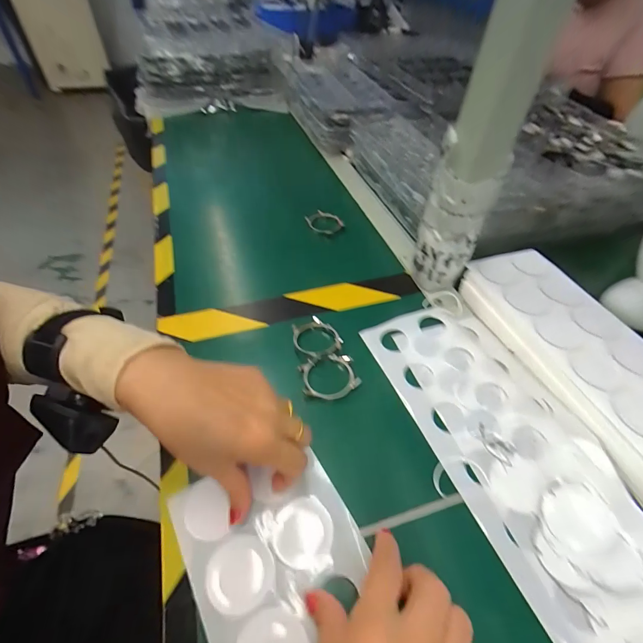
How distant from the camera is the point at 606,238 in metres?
0.522

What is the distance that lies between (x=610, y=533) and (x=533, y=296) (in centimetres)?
21.4

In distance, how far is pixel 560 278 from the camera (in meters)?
0.371

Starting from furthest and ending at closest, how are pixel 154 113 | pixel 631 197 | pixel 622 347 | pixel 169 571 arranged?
1. pixel 154 113
2. pixel 631 197
3. pixel 622 347
4. pixel 169 571

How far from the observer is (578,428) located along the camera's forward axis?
30.1cm

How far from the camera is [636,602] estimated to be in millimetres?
220

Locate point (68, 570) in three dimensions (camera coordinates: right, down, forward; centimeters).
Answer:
(-27.6, 27.2, 38.2)

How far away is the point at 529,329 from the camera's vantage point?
35.1cm

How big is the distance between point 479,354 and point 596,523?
155mm

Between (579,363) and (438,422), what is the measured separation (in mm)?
142

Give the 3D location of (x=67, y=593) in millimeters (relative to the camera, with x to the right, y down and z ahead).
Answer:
(-269, 287, 370)

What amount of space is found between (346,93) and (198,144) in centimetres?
36.1

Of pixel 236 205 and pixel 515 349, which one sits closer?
pixel 515 349

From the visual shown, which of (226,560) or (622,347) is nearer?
(226,560)

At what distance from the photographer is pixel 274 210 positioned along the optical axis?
0.977m

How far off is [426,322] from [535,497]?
7.19 inches

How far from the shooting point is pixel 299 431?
9.91 inches

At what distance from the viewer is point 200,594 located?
22.3 cm

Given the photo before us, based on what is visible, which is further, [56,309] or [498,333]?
[498,333]

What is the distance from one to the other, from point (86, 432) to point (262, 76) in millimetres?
796

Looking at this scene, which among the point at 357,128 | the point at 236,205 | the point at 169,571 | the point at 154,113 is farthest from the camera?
the point at 236,205

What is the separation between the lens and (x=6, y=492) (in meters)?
0.269

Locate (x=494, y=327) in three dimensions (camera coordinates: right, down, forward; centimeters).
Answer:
(18.3, 0.7, 37.0)
